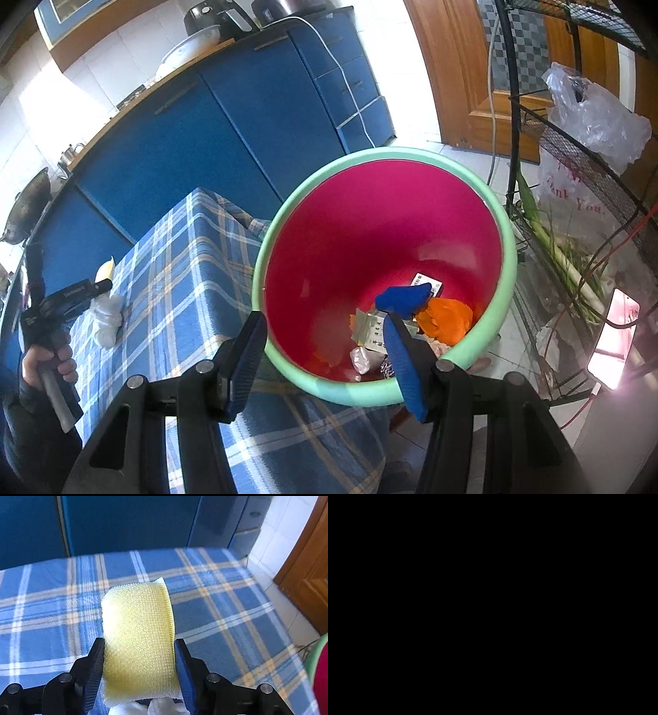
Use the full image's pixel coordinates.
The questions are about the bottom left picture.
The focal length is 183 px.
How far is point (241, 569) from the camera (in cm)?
24.7
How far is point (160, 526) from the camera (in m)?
0.554
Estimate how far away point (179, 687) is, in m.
0.101
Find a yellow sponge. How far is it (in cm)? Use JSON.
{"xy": [138, 638], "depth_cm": 11.1}
